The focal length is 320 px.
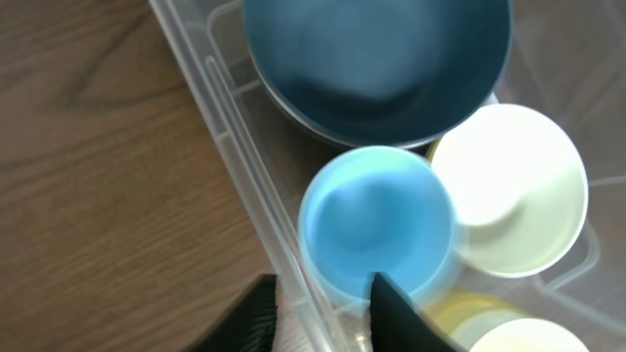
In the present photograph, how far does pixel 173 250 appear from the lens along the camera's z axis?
262 millimetres

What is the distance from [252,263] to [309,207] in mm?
132

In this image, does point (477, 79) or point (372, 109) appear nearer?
point (477, 79)

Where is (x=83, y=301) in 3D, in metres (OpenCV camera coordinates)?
(-0.186, 0.100, 0.252)

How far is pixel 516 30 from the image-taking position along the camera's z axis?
310 mm

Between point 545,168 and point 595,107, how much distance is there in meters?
0.134

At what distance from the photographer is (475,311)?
177mm

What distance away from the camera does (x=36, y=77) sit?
259mm

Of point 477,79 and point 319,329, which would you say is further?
point 319,329

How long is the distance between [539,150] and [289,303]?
0.237 m

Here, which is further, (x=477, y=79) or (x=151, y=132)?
(x=151, y=132)

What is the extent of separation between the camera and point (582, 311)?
11.72 inches

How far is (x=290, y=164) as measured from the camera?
27.7 centimetres

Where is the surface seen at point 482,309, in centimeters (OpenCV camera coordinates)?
(9.4, 7.4, 17.6)

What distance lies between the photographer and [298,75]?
243 mm

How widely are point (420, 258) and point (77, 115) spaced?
0.936 feet

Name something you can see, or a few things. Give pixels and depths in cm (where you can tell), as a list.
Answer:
- blue cup (377,220)
- container wall (235,167): 27.2 cm

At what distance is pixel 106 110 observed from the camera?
263mm
